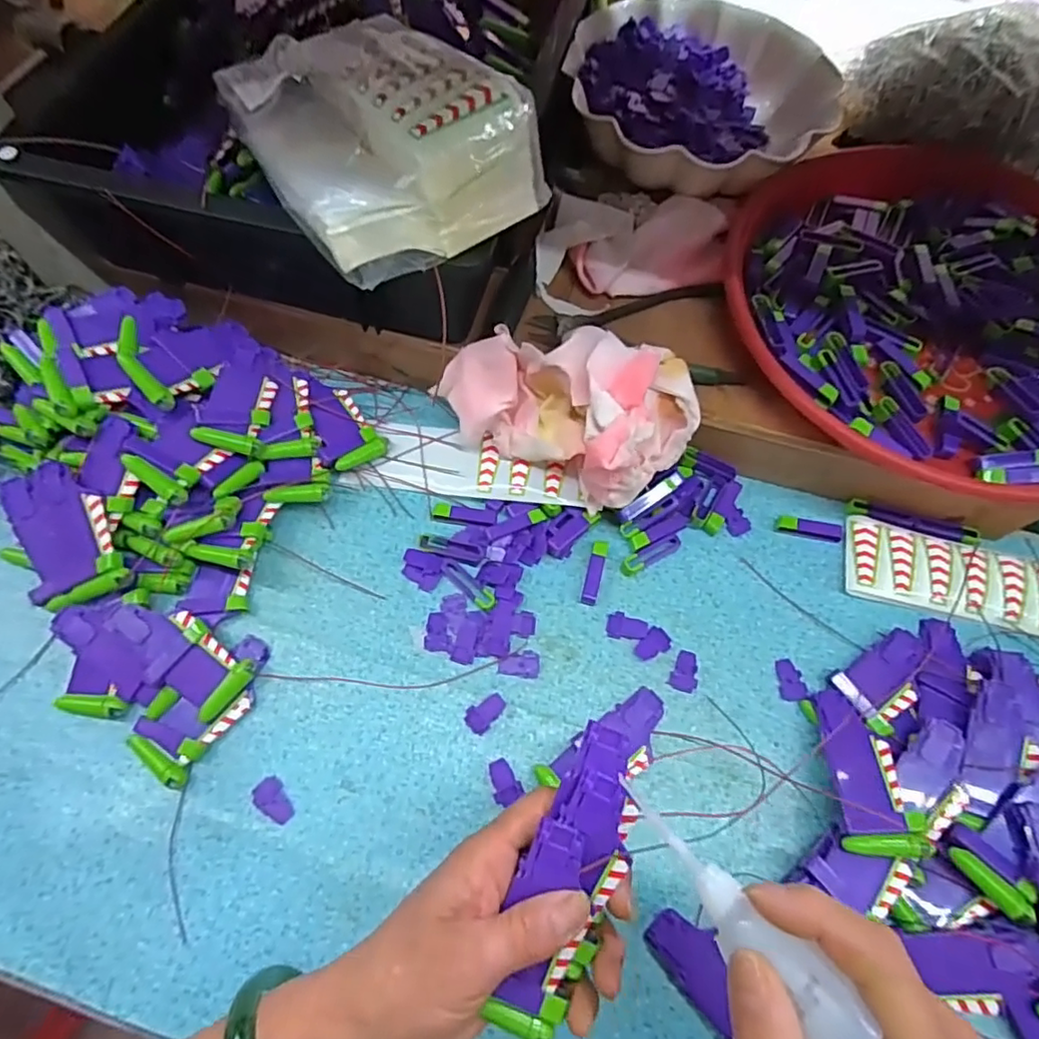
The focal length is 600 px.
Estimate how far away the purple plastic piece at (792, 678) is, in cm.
38.9
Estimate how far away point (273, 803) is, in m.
0.350
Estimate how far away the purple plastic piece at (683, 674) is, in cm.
39.0
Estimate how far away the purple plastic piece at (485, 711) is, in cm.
37.7
